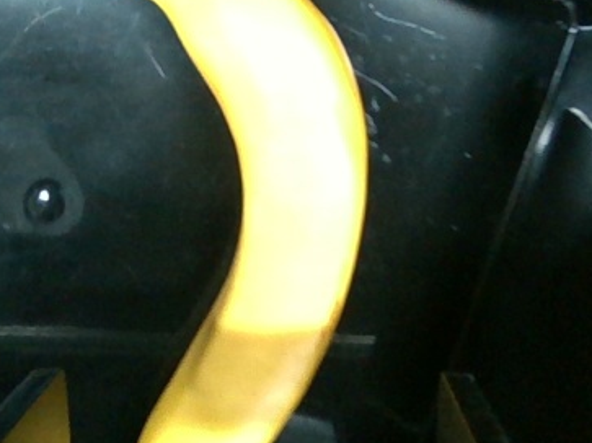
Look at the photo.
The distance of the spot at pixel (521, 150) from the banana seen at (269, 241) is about 95 mm.
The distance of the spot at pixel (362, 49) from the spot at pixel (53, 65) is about 97 mm.
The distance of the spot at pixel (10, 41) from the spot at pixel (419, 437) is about 195 mm.
